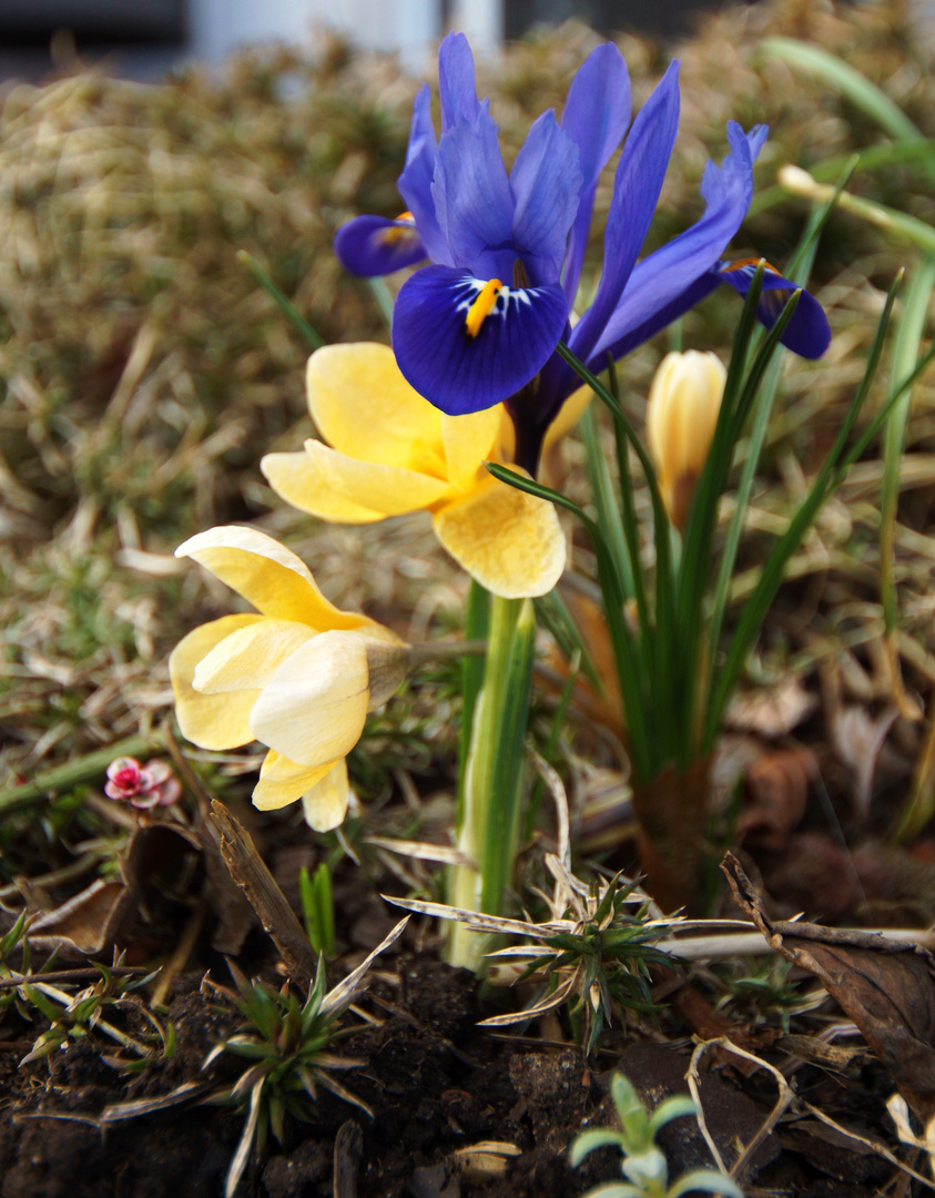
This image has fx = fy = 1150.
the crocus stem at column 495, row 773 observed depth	17.5cm
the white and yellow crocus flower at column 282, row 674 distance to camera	15.1cm
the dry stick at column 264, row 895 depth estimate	16.5cm
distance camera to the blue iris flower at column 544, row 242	14.9cm
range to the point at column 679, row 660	19.2cm
